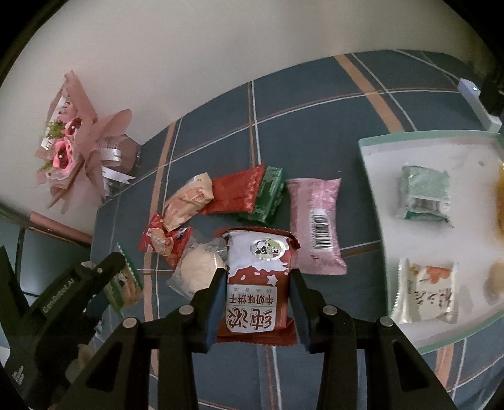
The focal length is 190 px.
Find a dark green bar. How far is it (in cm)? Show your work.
Position in the image: (266, 199)
Edges: (253, 221), (283, 172)
Size in pixels = √((283 − 253)² + (221 − 172)²) = 57 px
True size ≈ 6.7 cm
Depth = focal length × true size ÷ size in pixels = 190 × 6.7 ÷ 57 = 22.3 cm
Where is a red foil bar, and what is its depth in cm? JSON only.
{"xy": [236, 194], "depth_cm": 22.8}
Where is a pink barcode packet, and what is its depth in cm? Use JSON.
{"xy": [315, 225], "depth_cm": 17.4}
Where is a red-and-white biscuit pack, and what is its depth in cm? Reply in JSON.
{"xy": [257, 281], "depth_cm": 11.1}
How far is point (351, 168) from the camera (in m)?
0.21
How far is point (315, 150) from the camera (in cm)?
23.8
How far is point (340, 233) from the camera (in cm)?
19.7
